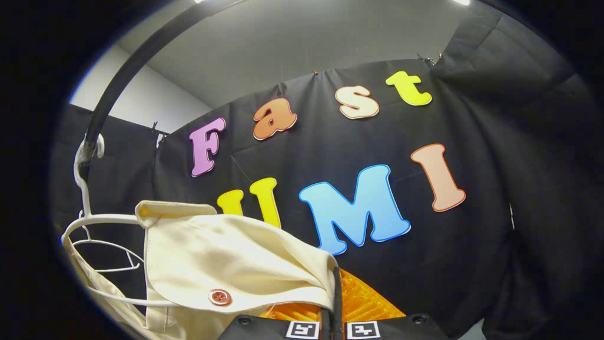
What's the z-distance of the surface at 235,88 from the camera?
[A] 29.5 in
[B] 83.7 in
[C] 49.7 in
B
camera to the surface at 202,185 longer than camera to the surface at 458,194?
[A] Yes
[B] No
A
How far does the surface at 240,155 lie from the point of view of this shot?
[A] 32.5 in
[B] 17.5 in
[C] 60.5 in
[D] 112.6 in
A
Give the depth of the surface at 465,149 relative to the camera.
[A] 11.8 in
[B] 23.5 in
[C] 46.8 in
B
